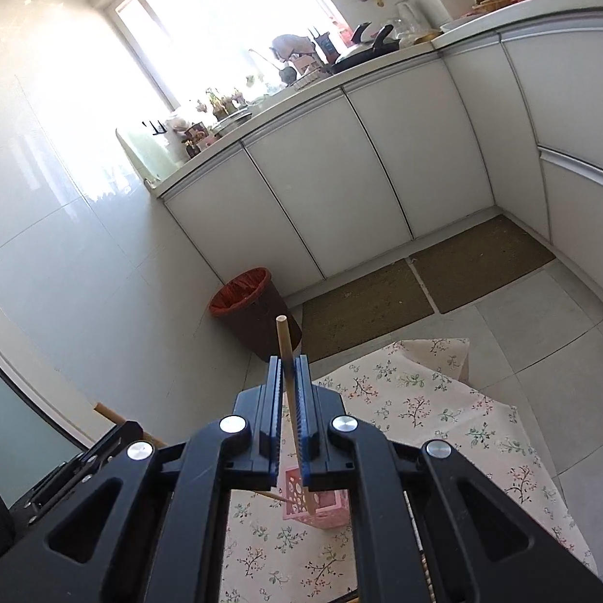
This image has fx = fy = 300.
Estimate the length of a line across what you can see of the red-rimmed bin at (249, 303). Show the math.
Actual span ≈ 21.8 cm
Edge pixels: (231, 330), (284, 302)
Apparent span = sqrt((284 - 231)^2 + (330 - 302)^2) = 60 px
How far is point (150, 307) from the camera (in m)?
0.850
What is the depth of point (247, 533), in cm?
37.3
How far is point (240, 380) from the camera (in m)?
1.120
